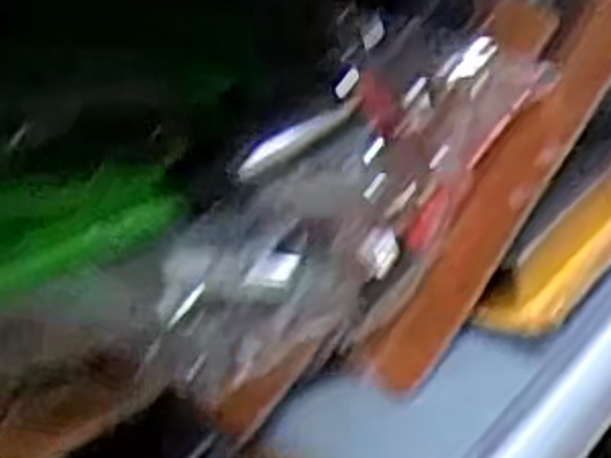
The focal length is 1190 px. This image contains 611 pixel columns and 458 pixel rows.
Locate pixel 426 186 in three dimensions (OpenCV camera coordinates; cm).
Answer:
(3.9, -1.4, 38.2)

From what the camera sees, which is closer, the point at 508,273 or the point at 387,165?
the point at 387,165

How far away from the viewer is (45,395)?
1.206 feet

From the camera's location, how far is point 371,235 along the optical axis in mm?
388

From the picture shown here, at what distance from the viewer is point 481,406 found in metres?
0.43

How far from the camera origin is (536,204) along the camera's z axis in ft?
1.57

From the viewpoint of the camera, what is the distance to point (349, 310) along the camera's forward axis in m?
0.40

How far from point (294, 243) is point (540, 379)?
0.412ft

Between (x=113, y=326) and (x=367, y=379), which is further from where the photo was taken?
(x=367, y=379)

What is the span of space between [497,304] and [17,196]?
0.20 metres

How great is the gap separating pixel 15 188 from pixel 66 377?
0.197ft

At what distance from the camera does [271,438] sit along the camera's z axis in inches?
16.90

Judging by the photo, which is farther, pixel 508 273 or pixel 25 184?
pixel 508 273

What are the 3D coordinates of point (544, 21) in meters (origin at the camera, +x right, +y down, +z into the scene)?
(0.096, -0.083, 0.472)

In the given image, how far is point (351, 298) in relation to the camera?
1.311ft

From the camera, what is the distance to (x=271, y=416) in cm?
43.5

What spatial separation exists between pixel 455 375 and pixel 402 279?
2.60 inches

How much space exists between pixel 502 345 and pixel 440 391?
1.22 inches

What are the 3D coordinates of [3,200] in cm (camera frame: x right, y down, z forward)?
(-9.2, -0.9, 36.9)

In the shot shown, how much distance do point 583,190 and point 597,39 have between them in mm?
73

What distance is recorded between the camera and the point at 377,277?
39.8 centimetres
